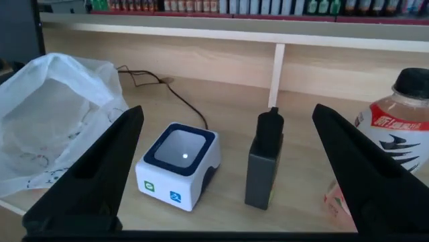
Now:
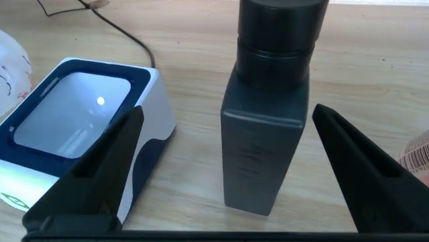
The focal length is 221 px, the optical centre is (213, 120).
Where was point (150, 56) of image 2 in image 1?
[204, 121]
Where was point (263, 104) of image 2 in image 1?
[263, 152]
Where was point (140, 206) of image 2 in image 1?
[201, 199]
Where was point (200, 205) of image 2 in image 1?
[232, 203]
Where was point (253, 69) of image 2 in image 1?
[260, 140]
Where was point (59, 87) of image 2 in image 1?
[170, 135]
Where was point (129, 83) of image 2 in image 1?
[204, 138]
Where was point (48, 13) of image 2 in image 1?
[136, 84]
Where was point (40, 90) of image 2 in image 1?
[162, 136]
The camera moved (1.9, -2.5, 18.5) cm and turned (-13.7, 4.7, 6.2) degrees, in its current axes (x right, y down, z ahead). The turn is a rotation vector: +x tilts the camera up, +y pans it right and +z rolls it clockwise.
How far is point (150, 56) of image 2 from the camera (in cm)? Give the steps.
Match in image 1: (204, 121)
Lens distortion: small
Without the rotation = (204, 121) rotated by (13.7, -4.7, -6.2) degrees = (182, 69)
Shift in x = 182 - 150 = 32 px
Pixels from centre = 182 - 213 = -31 px
Depth = (focal length · move right - pixels from centre · move ahead) / shift = (221 · 1.9 - (-31) · 18.5) / 32 = (419.9 - (-573.5)) / 32 = 993.4 / 32 = 31.0 cm
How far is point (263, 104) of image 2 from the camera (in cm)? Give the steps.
Match in image 1: (263, 152)
Lens distortion: small
Without the rotation = (263, 152) rotated by (13.7, -4.7, -6.2) degrees = (244, 94)
Shift in x = 244 - 263 = -19 px
Pixels from centre = 244 - 213 = 31 px
Depth = (focal length · move right - pixels from centre · move ahead) / shift = (221 · 1.9 - 31 · 18.5) / (-19) = (419.9 - 573.5) / (-19) = -153.6 / (-19) = 8.1 cm
